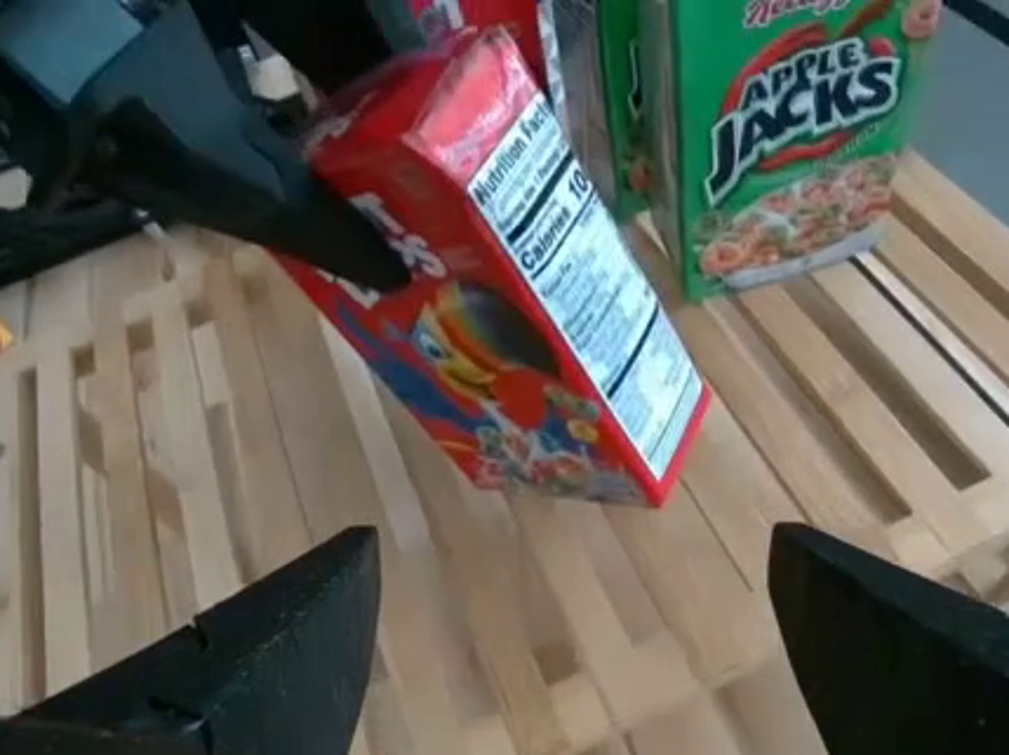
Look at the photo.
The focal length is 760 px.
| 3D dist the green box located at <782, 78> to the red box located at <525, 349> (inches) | 4.4 |
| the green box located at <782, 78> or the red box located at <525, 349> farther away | green box |
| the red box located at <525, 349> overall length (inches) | 4.7 |
